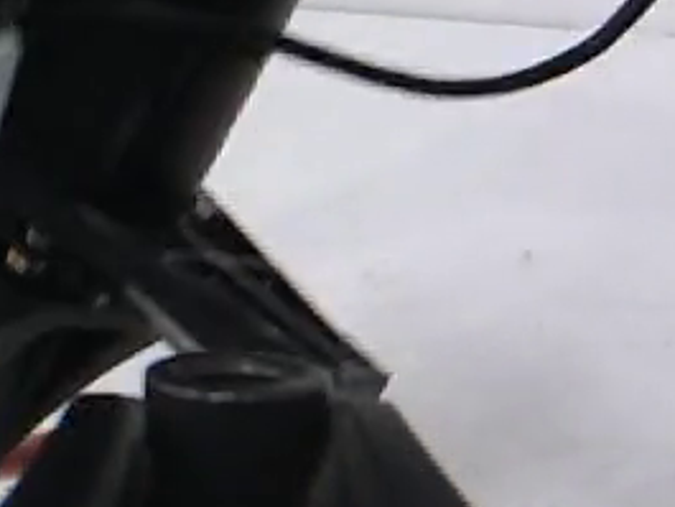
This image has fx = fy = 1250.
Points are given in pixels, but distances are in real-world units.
Question: How far are the point at <622, 482> and the point at <370, 11> from each other? Round it.
Answer: approximately 0.54m

Question: Depth estimate for the point at <143, 82>, please. Round it.
Answer: approximately 0.22m

Question: In terms of depth, which comes first from the camera: the point at <14, 143> or the point at <622, 482>?
Answer: the point at <14, 143>

Question: How far is the point at <490, 126> from me, looking through this camera? Round it.
Answer: approximately 0.70m

Question: Checking: how far is the point at <174, 304> from my camera right now? Round it.
Answer: approximately 0.21m

